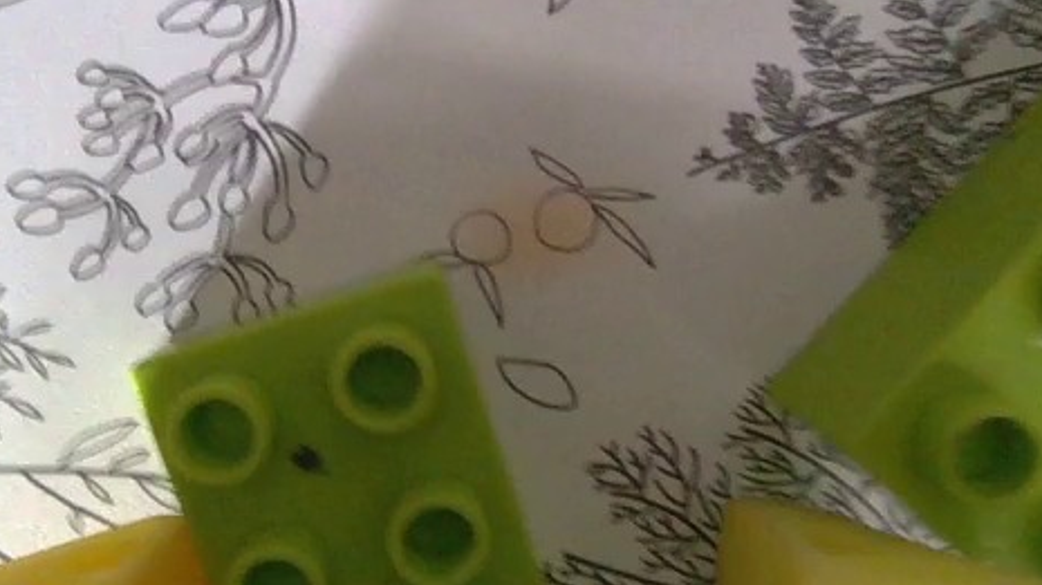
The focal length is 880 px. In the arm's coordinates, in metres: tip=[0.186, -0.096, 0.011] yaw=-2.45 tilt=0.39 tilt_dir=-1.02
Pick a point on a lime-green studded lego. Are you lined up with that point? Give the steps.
Lime-green studded lego: at (323, 431)
Going straight down, the gripper lands at: (465, 549)
Offset right in the picture: about -0.014 m
Offset up in the picture: about 0.016 m
Picture right, in the arm's axes = (cos(yaw), sin(yaw)) = (cos(-2.45), sin(-2.45)) = (-0.770, -0.638)
Picture up, in the arm's axes = (-sin(yaw), cos(yaw)) = (0.638, -0.770)
Move = offset right * picture right + offset up * picture up = -0.014 * (-0.770, -0.638) + 0.016 * (0.638, -0.770) = (0.021, -0.003) m
Goal = tip + move = (0.186, -0.096) + (0.021, -0.003) = (0.207, -0.099) m
Distance to move = sqrt(0.021^2 + (-0.003)^2) = 0.021 m
Lined up (within 0.02 m)? 0.021 >= 0.02, so no
